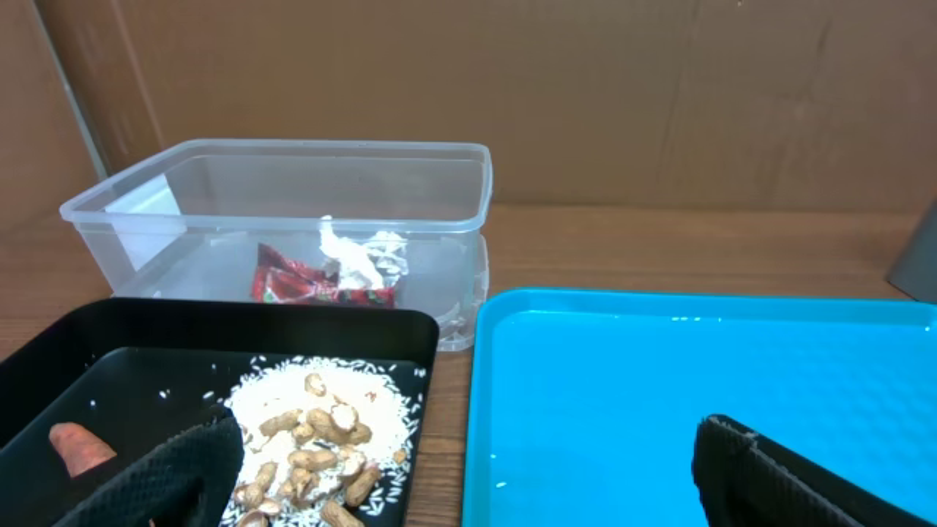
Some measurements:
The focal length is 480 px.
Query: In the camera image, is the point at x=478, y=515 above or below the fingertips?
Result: below
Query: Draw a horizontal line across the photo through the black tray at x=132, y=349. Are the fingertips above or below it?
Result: below
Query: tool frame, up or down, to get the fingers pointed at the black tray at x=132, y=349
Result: down
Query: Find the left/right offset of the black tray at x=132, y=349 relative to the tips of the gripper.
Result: left 258 millimetres
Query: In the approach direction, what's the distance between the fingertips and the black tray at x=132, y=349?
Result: around 224 millimetres
